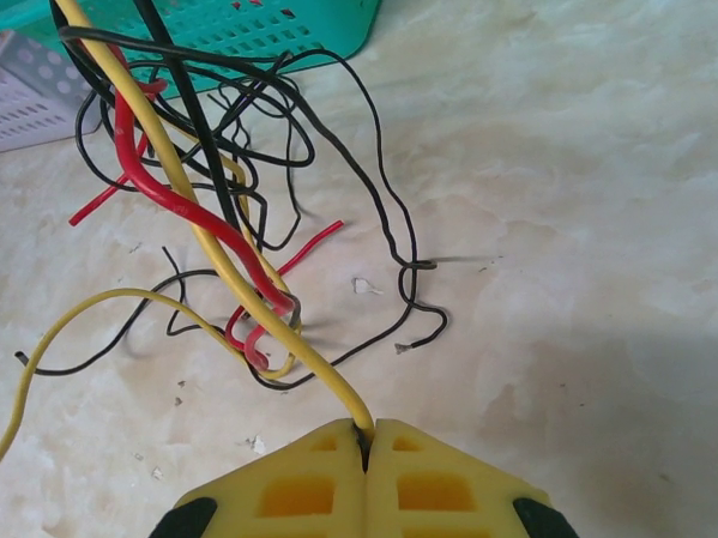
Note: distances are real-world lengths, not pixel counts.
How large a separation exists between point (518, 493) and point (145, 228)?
287mm

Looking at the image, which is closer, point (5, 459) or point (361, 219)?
point (361, 219)

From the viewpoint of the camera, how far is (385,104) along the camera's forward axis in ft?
0.810

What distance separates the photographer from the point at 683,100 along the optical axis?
173 mm

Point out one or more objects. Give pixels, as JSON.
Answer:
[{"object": "yellow cable", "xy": [185, 192]}]

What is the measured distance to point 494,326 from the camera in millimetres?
169

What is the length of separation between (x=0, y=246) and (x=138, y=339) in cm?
22.3

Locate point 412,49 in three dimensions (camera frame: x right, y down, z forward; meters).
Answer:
(0.029, -0.120, 0.256)

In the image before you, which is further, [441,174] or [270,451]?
[441,174]

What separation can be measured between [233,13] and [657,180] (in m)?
0.214

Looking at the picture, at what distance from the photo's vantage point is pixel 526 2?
0.232m

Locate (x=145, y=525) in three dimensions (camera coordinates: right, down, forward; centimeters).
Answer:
(-9.1, 11.0, 20.1)

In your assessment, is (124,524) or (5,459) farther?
(5,459)

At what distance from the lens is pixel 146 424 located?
225 mm

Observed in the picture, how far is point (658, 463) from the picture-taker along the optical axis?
130 millimetres

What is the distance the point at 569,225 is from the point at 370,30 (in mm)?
181

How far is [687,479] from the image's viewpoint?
0.126 meters

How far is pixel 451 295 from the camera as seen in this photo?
0.182m
